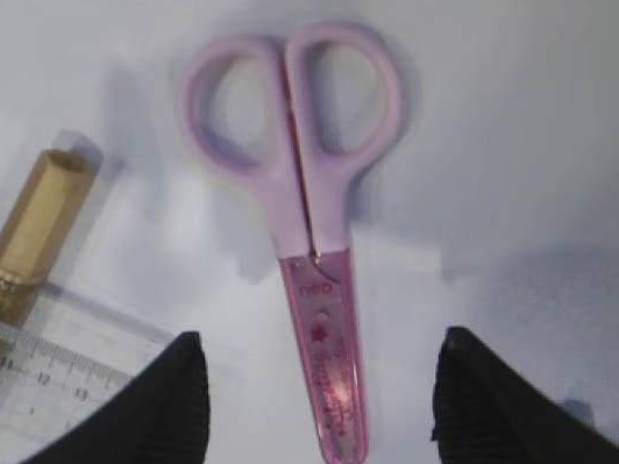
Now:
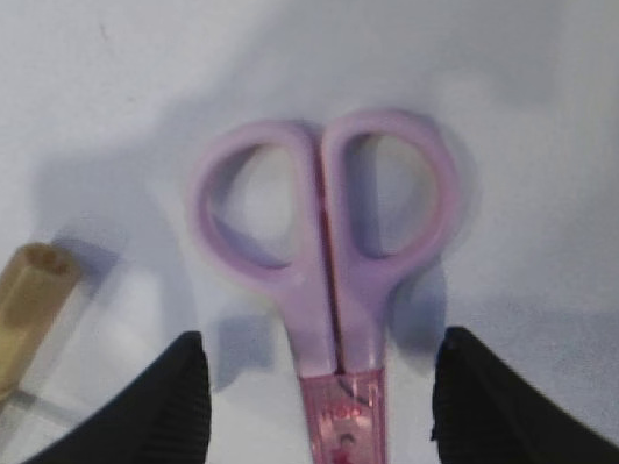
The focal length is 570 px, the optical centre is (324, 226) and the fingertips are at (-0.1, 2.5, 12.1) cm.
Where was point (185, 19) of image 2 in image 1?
out of view
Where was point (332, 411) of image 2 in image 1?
[307, 288]
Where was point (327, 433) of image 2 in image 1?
[304, 307]
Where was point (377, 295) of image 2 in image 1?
[340, 186]
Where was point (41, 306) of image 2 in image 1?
[64, 204]
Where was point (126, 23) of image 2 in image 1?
out of view
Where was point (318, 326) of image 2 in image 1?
[292, 214]
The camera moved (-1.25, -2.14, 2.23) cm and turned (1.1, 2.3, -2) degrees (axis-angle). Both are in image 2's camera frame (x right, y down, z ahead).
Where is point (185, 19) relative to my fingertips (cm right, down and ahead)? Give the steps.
In image 1: out of view, so can't triangulate
Depth by eye ≈ 10.6 cm
Right of the camera = (x - centre x) × depth / focal length = (185 - 324) × 10.6 / 570 = -2.6 cm
Down from the camera = (y - centre y) × depth / focal length = (19 - 226) × 10.6 / 570 = -3.8 cm
Offset = (right, down, depth) - fingertips = (-2.6, -3.8, 10.6) - (-0.1, 2.5, 12.1) = (-2.5, -6.3, -1.5) cm
If I closed now, would that point be between the fingertips? no
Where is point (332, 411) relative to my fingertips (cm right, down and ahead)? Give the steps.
In image 1: (307, 288)
Lens distortion: small
With the camera's turn undone = (307, 288) rotated by (-1.1, -2.3, 2) degrees = (282, 298)
Shift in y = 298 - 411 = -113 px
Pixels from centre = 298 - 226 = 72 px
Depth = (focal length × move down - pixels from centre × move ahead) / shift = (570 × (-2.14) - 72 × 2.23) / (-113) = (-1219.8 - 160.56) / (-113) = -1380.36 / (-113) = 12.2 cm
Right of the camera = (x - centre x) × depth / focal length = (332 - 324) × 12.2 / 570 = 0.2 cm
Down from the camera = (y - centre y) × depth / focal length = (411 - 226) × 12.2 / 570 = 4.0 cm
Offset = (right, down, depth) - fingertips = (0.2, 4.0, 12.2) - (-0.1, 2.5, 12.1) = (0.3, 1.5, 0.1) cm
If I closed now, would that point be between the fingertips? maybe
